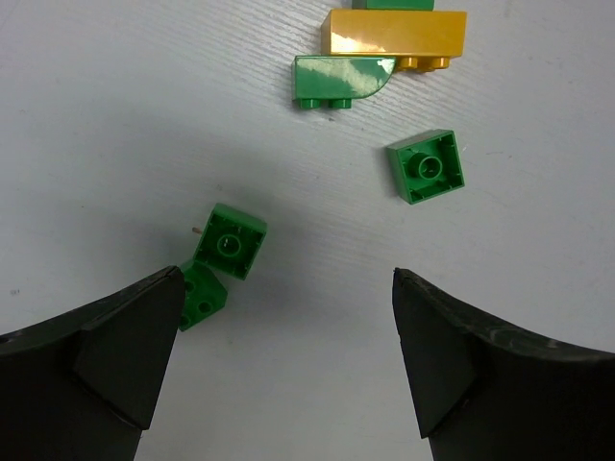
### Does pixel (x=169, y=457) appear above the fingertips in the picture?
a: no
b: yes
a

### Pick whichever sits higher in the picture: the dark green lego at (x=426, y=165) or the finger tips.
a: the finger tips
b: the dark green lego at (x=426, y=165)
b

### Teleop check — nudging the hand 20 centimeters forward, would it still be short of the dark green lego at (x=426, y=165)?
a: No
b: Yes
a

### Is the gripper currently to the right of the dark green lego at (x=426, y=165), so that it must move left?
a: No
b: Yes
a

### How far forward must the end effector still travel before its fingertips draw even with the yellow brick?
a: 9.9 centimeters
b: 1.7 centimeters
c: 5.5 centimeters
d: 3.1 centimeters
a

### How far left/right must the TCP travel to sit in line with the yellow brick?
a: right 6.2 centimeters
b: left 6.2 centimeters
a

